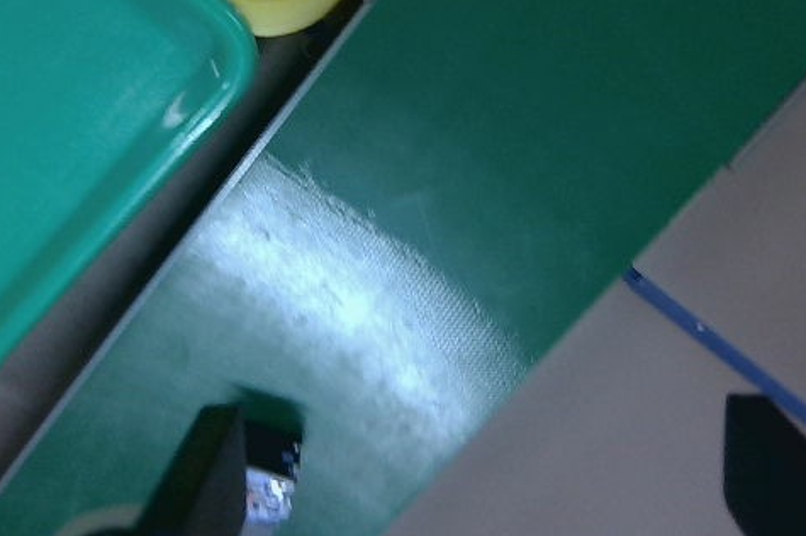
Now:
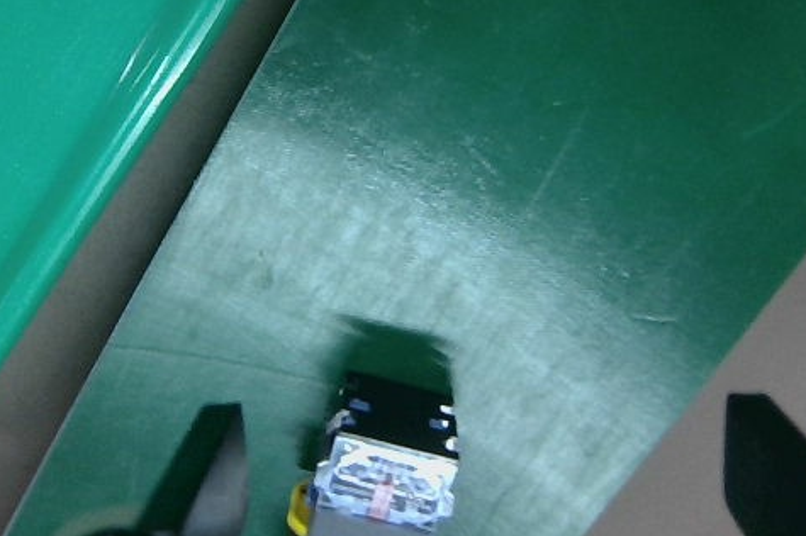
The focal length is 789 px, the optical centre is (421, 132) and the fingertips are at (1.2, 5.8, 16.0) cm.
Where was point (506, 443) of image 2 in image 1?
[335, 472]
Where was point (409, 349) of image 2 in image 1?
[279, 403]
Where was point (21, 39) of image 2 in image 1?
[73, 103]
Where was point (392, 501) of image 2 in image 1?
[252, 506]
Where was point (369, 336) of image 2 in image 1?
[249, 397]
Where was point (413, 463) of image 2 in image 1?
[266, 481]
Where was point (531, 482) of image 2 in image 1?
[349, 498]
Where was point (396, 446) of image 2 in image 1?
[258, 469]
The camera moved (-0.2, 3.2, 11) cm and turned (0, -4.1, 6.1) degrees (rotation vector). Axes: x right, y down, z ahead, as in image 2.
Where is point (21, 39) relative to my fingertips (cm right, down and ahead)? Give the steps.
In image 1: (73, 103)
Lens distortion: small
Corrected for the turn = (73, 103) rotated by (0, 4.1, -6.1) degrees = (137, 137)
Disparity in x = 137 - 21 = 116 px
Pixels from centre = 137 - 421 = -284 px
Depth = (focal length × move right - pixels from centre × move ahead) / disparity = (789 × (-0.2) - (-284) × 11) / 116 = (-157.8 - (-3124)) / 116 = 2966.2 / 116 = 25.6 cm
Right of the camera = (x - centre x) × depth / focal length = (21 - 421) × 25.6 / 789 = -13.0 cm
Down from the camera = (y - centre y) × depth / focal length = (39 - 132) × 25.6 / 789 = -3.0 cm
Offset = (right, down, depth) - fingertips = (-13.0, -3.0, 25.6) - (1.2, 5.8, 16.0) = (-14.2, -8.8, 9.6) cm
If I closed now, would that point be between the fingertips? no
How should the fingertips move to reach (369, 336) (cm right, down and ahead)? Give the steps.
In image 1: (249, 397)
Lens distortion: too large to triangulate
Estimated depth ≈ 21.7 cm
Right of the camera = (x - centre x) × depth / focal length = (369 - 421) × 21.7 / 789 = -1.4 cm
Down from the camera = (y - centre y) × depth / focal length = (336 - 132) × 21.7 / 789 = 5.6 cm
Offset = (right, down, depth) - fingertips = (-1.4, 5.6, 21.7) - (1.2, 5.8, 16.0) = (-2.6, -0.2, 5.7) cm
If I closed now, would that point be between the fingertips? no
